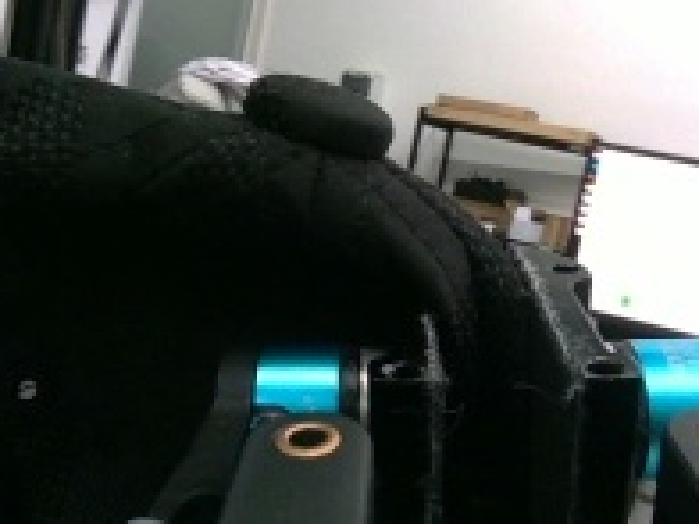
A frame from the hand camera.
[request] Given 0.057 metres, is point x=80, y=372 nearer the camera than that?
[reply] No.
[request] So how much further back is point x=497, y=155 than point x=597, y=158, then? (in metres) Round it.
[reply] 1.7
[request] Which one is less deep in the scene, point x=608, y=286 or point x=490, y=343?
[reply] point x=490, y=343
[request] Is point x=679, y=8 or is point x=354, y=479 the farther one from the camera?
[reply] point x=679, y=8
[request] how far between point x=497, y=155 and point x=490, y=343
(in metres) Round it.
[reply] 3.3
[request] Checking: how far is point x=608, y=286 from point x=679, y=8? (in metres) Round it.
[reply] 1.8
